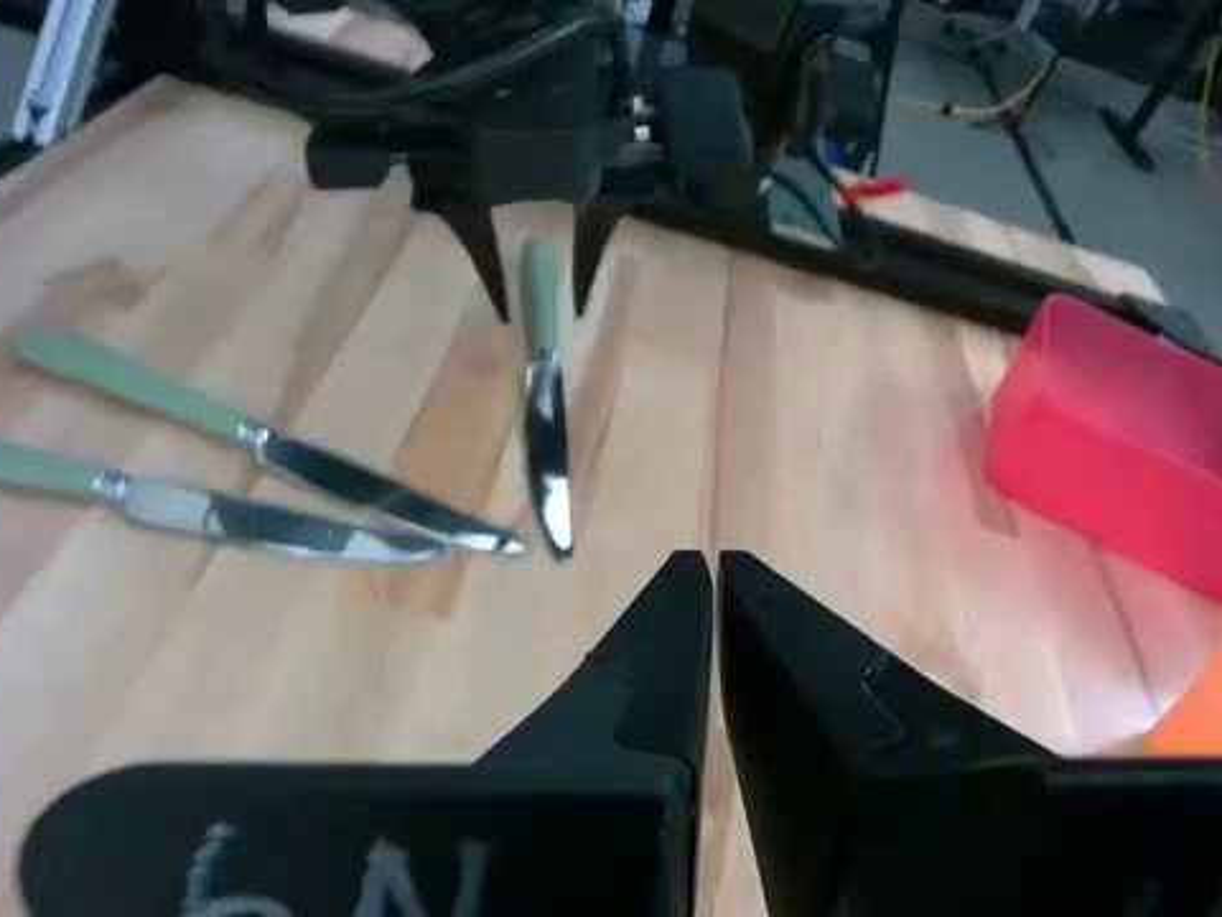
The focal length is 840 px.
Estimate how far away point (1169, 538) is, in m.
0.425
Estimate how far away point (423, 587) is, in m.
0.312
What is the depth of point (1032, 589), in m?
0.405
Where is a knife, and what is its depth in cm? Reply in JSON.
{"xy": [70, 355], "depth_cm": 33.6}
